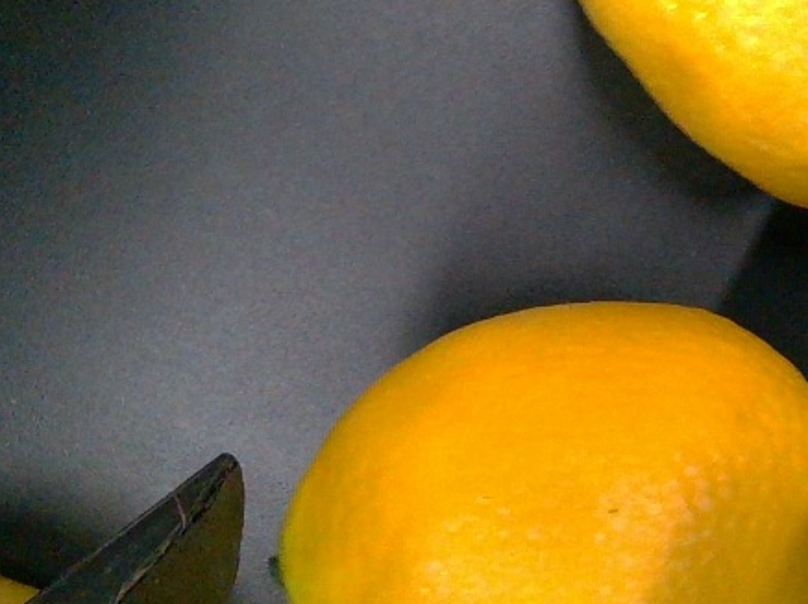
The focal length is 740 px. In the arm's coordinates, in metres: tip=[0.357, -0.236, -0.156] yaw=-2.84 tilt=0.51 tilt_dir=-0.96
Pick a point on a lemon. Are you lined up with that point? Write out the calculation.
Lemon: pixel (570, 519)
Going straight down, the gripper lands at: (543, 488)
Offset right in the image ~ 0.004 m
Offset up in the image ~ 0.000 m
Image right, in the arm's axes = (cos(yaw), sin(yaw)) = (cos(-2.84), sin(-2.84)) = (-0.955, -0.297)
Image up, in the arm's axes = (-sin(yaw), cos(yaw)) = (0.297, -0.955)
Move = offset right * image right + offset up * image up = 0.004 * (-0.955, -0.297) + 0.000 * (0.297, -0.955) = (-0.004, -0.001) m
Goal = tip + move = (0.357, -0.236) + (-0.004, -0.001) = (0.353, -0.237) m
Distance to move = sqrt((-0.004)**2 + (-0.001)**2) = 0.004 m
Lined up (within 0.02 m)? 0.004 < 0.02, so yes
